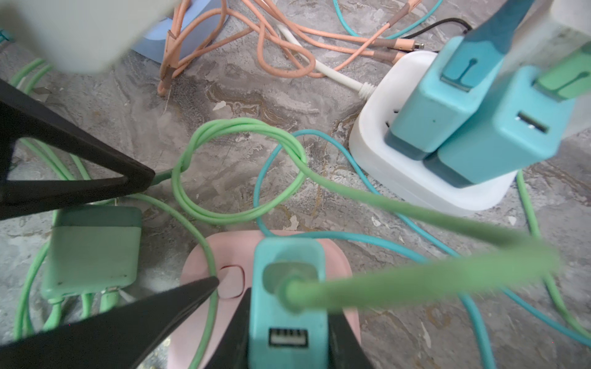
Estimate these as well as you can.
[request] What's the distance to the white socket at (416, 178) from the camera position (centimetres)? Leave out the unit.
[reply] 12.7
[request] What's the distance to the loose mint charger at (92, 249) from the camera position (centimetres)? Leave out the unit.
[reply] 12.2
[request] What's the distance to the teal plug at (288, 307) from the camera position (centimetres)? Leave out the unit.
[reply] 6.6
[request] What's the distance to point (497, 153) from the camera position (centimetres)? Leave out the unit.
[reply] 9.1
[request] What's the distance to the pink socket at (198, 268) from the camera position (centimetres)? Leave out the unit.
[reply] 11.6
[request] What's the distance to point (481, 29) from the camera position (centimetres)? Leave out the unit.
[reply] 7.3
[request] Let me know the depth of point (153, 276). [centimetres] Leave out the unit.
[reply] 14.4
